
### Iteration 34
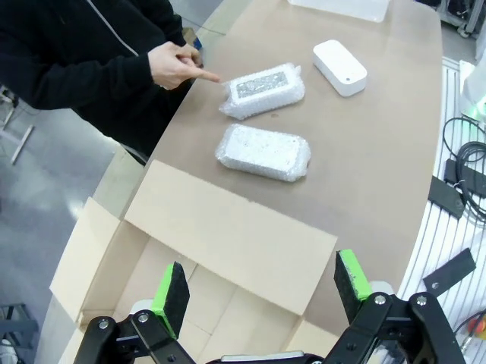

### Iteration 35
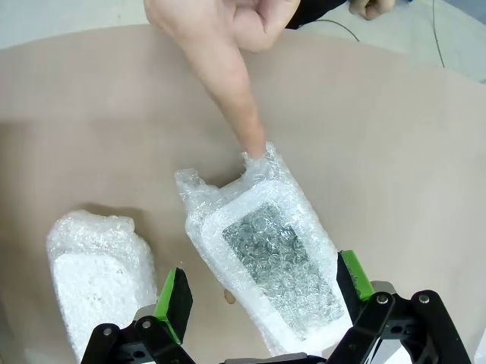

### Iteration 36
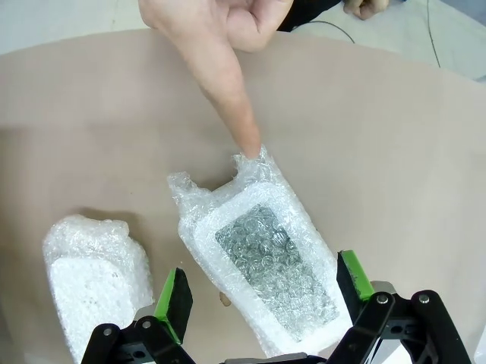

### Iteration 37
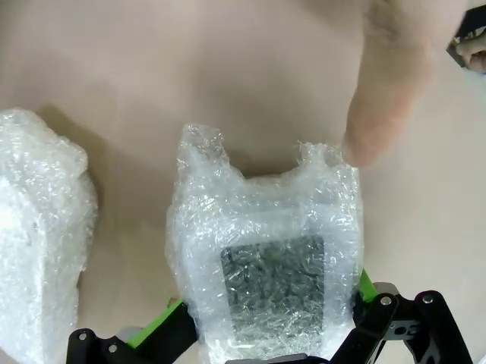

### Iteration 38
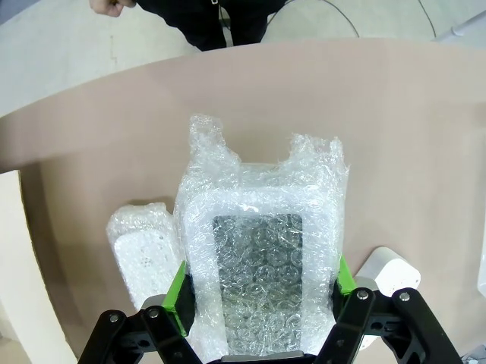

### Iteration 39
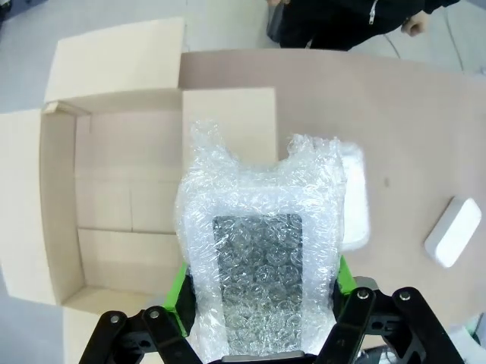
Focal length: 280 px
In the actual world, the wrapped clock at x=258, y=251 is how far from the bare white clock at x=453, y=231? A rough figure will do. 48 cm
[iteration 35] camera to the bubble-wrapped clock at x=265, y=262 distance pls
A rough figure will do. 18 cm
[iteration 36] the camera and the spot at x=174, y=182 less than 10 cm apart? No
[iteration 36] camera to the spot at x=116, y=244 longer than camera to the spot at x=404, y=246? No
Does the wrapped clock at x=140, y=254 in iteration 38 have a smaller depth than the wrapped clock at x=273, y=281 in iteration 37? No
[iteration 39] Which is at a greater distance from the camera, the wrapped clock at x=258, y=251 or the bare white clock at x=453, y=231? The bare white clock
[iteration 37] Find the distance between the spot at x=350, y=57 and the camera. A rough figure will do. 13 cm
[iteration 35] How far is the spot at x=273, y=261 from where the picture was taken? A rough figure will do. 18 cm
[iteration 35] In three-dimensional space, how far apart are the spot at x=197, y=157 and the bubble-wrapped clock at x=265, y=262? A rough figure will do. 10 cm
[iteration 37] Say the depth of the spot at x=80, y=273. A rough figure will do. 15 cm
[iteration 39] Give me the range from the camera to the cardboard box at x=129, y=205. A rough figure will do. 46 cm
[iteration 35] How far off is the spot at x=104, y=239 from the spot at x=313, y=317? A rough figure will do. 16 cm
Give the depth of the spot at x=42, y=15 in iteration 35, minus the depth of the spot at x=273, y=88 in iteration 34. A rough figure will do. 43 cm
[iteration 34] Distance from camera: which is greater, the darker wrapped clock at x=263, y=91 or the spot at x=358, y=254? The darker wrapped clock at x=263, y=91
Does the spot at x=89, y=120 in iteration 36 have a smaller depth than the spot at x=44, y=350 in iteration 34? Yes
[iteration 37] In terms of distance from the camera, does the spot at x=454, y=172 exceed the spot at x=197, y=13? Yes
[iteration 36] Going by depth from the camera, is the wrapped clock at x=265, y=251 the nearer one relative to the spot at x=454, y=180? Yes
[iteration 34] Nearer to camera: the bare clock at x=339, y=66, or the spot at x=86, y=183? The bare clock at x=339, y=66
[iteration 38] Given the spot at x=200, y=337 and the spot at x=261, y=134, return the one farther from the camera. The spot at x=261, y=134
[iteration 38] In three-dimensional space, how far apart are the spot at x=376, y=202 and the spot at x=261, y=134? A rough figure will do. 17 cm
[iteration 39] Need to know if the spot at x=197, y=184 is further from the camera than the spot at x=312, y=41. No
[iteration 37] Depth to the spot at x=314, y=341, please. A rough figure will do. 11 cm
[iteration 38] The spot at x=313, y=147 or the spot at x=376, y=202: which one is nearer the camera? The spot at x=313, y=147
